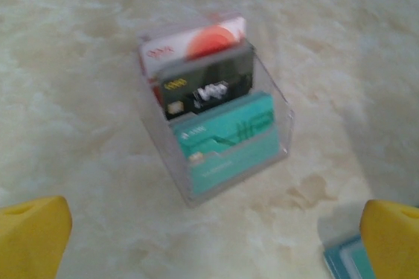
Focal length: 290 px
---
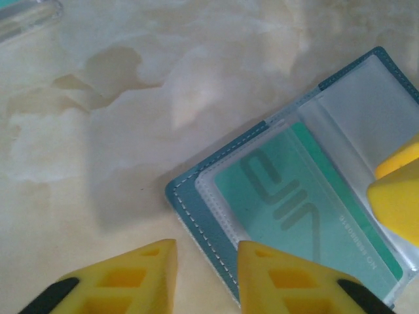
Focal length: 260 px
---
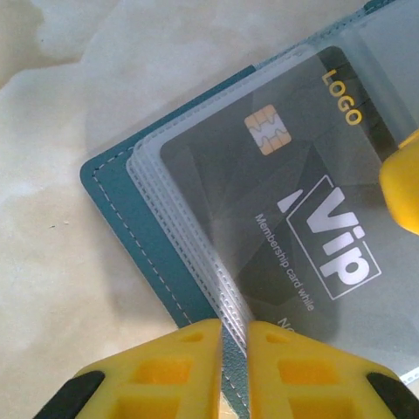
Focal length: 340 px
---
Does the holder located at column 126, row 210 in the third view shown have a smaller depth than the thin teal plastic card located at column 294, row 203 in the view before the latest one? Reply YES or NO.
YES
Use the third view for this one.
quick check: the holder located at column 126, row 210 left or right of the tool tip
Left
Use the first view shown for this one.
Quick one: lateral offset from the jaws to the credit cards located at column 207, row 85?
0.3 inches left
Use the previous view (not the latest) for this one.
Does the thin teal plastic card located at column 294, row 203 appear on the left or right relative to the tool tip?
Right
